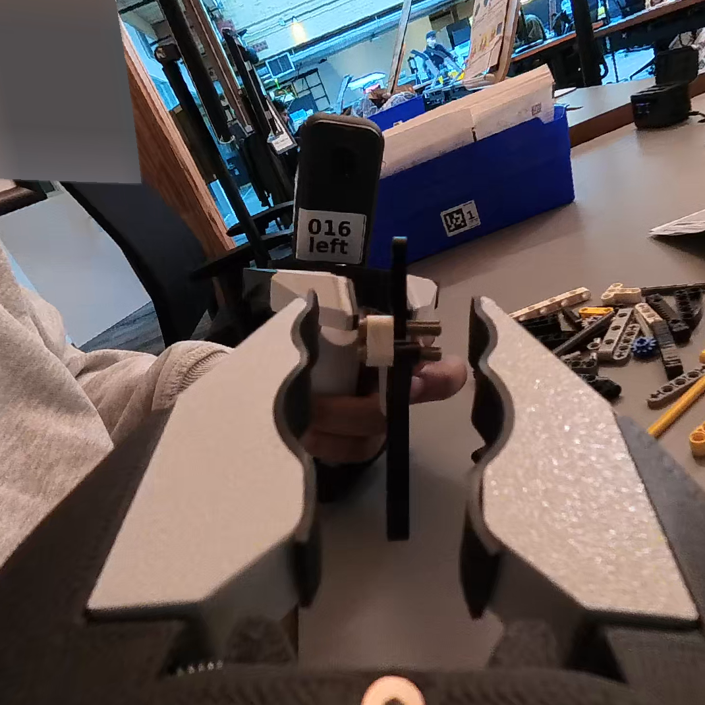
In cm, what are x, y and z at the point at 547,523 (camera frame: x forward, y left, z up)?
(7.1, -2.7, -2.3)

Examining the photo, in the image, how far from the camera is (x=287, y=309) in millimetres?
124

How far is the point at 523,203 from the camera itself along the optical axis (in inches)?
22.88

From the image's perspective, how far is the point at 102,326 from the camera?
4.007m

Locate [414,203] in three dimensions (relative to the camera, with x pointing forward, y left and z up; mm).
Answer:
(576, -73, 166)

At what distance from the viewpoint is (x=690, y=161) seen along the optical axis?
0.548m

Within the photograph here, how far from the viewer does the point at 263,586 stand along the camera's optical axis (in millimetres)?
70

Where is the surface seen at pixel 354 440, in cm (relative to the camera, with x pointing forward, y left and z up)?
(26.4, -0.3, -4.3)

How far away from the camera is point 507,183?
1.862 feet

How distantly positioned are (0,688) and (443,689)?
1.79 inches

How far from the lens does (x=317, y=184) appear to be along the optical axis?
11.55 inches

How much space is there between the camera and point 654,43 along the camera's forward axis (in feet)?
8.529

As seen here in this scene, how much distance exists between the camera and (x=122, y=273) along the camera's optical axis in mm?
4214
